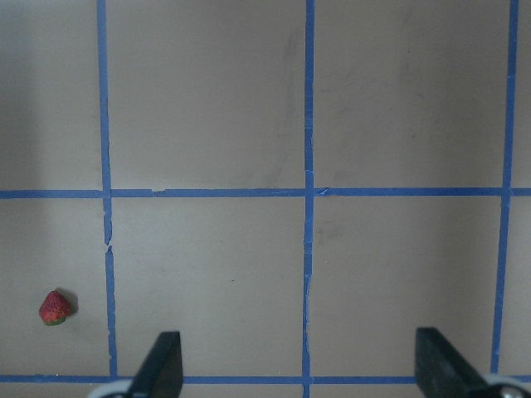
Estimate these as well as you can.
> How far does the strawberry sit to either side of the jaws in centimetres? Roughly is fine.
26 cm to the left
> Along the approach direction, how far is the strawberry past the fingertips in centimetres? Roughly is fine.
~28 cm
